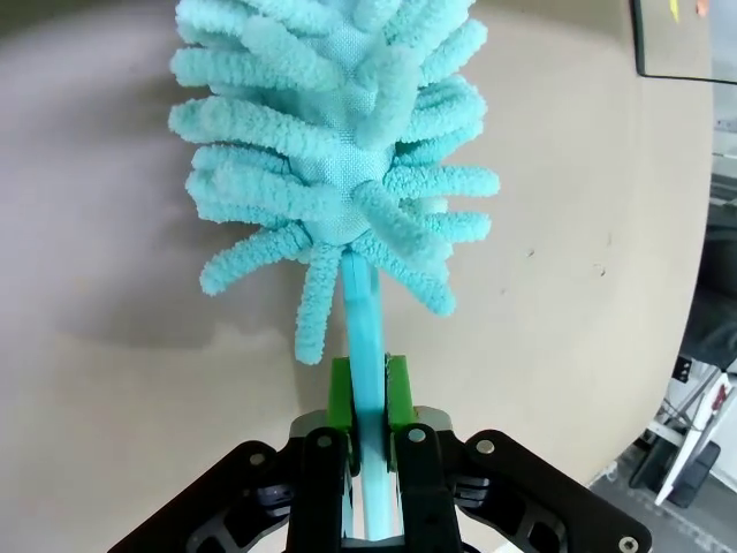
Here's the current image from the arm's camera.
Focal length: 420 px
How far off is the teal duster at (334,149) from whoever took this picture?
88 mm
Give the depth of the point at (118,235) relative to the camera.
115 mm
What's the distance from my viewpoint to the point at (232,272)?
99 mm
How far back from the lens is the point at (190,474)?
153 mm
How far is the point at (318,289) located from the teal duster at (334,149)?
38 mm
If I'm looking through this camera, how far away is the point at (50,499)?
122 mm
In this picture, how far from the camera is the point at (44,302)?
108 mm
